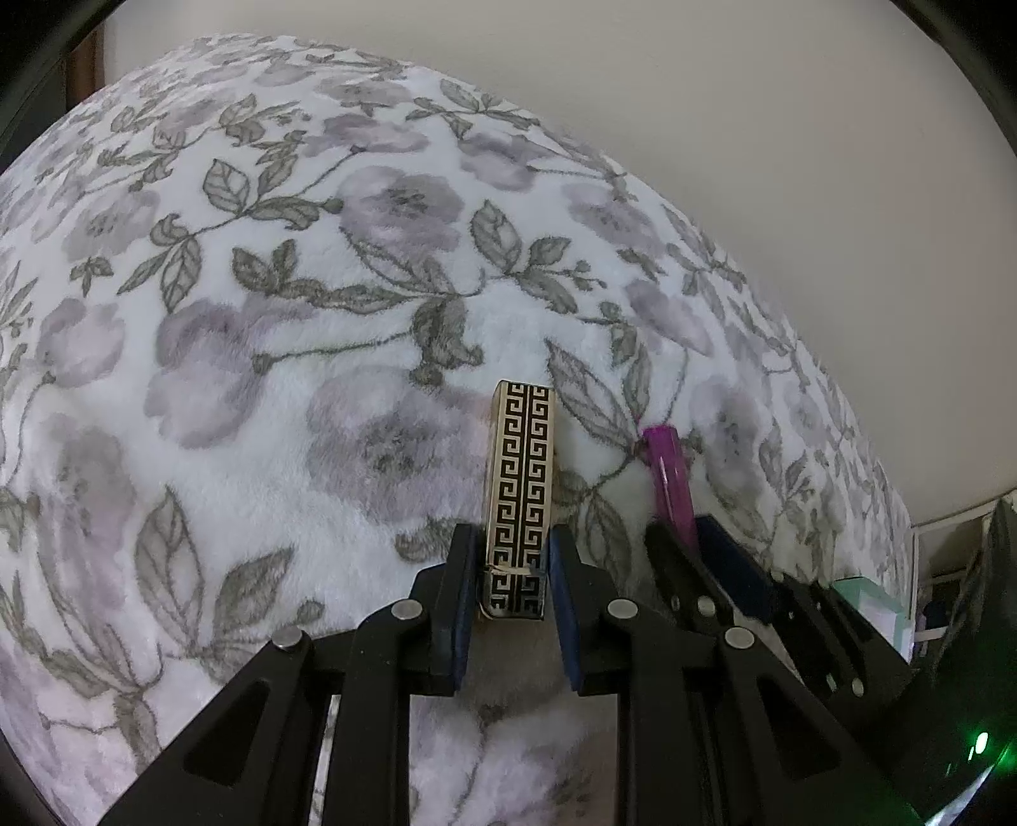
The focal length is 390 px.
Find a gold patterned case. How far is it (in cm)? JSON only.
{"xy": [513, 583], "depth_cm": 11.6}
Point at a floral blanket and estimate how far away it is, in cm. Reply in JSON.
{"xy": [280, 265], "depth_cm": 12.8}
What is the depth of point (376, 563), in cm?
11.2
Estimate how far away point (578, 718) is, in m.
0.118
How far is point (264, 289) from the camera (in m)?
0.123
